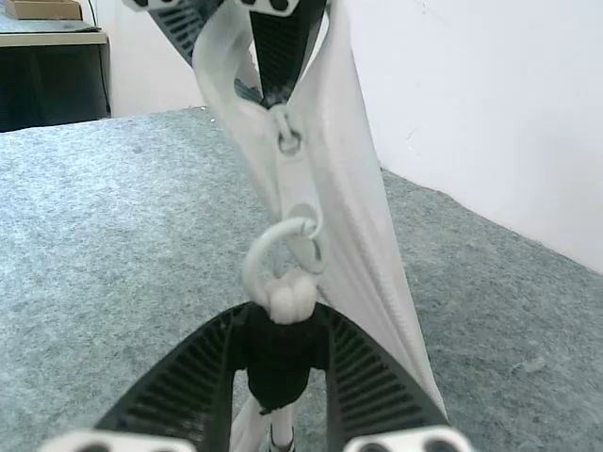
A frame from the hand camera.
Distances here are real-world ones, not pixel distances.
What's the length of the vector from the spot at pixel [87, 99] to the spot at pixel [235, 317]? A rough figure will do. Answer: 112 cm
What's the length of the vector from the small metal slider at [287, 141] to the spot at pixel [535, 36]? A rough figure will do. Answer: 34 cm
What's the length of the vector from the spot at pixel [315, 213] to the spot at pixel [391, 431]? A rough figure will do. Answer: 5 cm
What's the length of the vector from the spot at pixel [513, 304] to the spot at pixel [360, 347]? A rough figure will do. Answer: 26 cm
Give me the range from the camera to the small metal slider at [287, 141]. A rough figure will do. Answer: 11 cm
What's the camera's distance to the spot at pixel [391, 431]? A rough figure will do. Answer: 8 cm
